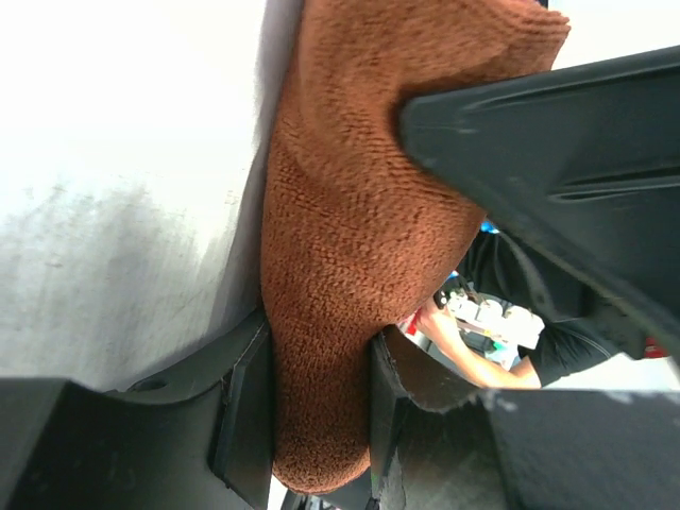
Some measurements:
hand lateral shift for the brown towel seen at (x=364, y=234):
0.5 in to the right
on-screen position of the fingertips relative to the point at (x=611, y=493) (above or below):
above
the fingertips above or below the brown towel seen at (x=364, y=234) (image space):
below
